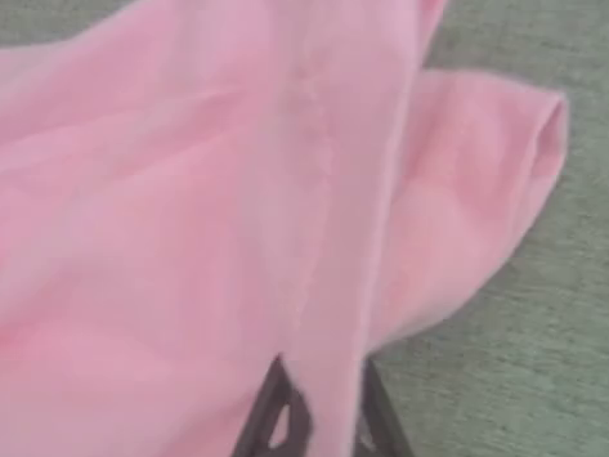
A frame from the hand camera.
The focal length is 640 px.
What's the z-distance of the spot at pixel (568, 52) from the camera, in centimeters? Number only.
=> 11.7
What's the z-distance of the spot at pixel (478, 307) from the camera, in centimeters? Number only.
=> 11.7
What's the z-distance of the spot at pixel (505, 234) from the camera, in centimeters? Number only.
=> 11.4
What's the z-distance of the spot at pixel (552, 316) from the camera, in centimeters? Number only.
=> 11.3
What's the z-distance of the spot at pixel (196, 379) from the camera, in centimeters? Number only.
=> 12.7
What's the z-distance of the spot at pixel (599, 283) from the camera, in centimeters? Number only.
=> 11.2
